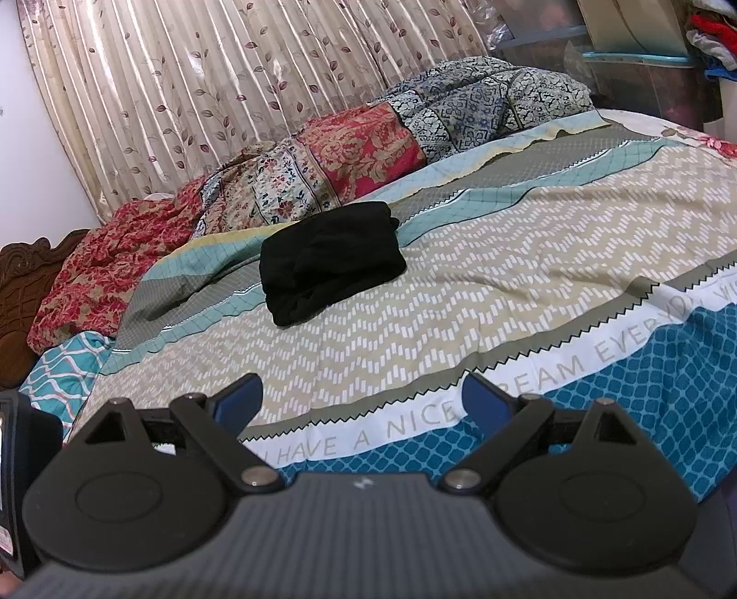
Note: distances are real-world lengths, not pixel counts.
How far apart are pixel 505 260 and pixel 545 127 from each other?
0.461 metres

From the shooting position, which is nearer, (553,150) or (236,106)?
(553,150)

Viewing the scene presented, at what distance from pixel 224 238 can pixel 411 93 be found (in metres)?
0.560

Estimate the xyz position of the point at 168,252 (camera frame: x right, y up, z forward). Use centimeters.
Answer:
(-58.7, 13.2, 93.7)

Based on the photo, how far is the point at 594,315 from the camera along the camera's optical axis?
0.225m

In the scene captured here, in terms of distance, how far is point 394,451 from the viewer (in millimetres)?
226

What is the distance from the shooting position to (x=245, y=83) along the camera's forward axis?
1.089 meters

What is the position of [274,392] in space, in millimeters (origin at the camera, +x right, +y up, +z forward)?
(-93, -106, 356)

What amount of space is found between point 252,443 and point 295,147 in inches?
32.61

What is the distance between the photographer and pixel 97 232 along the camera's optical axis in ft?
3.386

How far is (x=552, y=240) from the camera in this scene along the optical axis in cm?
31.7

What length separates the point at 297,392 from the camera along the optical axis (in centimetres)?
33.8

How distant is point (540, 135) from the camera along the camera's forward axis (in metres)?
0.573

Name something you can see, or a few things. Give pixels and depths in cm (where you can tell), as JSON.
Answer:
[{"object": "leaf-print curtain", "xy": [230, 83], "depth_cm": 107.9}, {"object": "carved wooden headboard", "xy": [19, 285]}]

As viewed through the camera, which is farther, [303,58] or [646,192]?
[303,58]

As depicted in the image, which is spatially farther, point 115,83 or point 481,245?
point 115,83

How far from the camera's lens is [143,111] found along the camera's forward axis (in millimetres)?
1095

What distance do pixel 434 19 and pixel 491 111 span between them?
74.9cm
